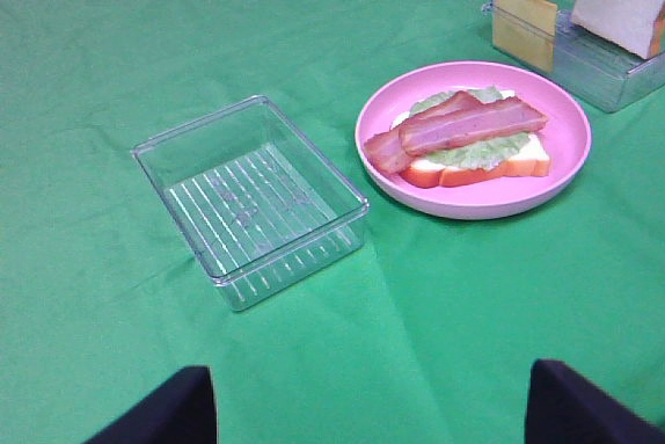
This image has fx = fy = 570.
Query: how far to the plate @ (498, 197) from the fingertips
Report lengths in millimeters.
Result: The fingertips are 404 millimeters from the plate @ (498, 197).
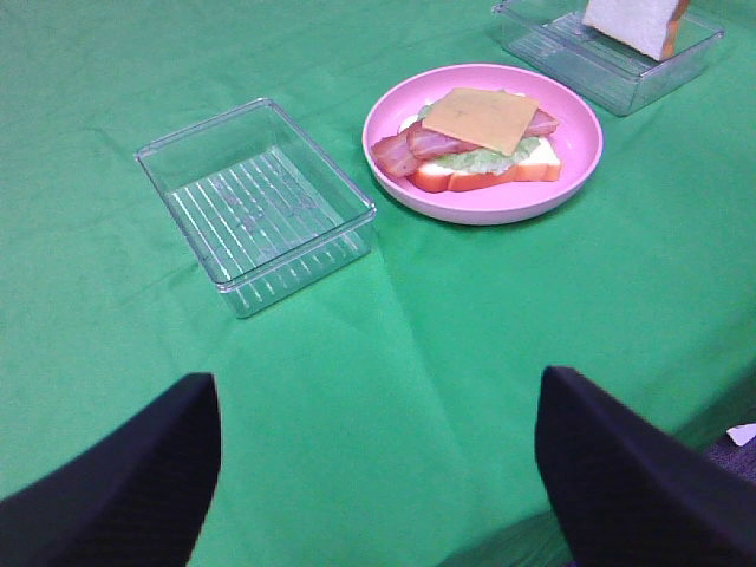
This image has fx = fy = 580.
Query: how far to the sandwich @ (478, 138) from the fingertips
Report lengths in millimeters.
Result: The fingertips are 419 millimeters from the sandwich @ (478, 138).
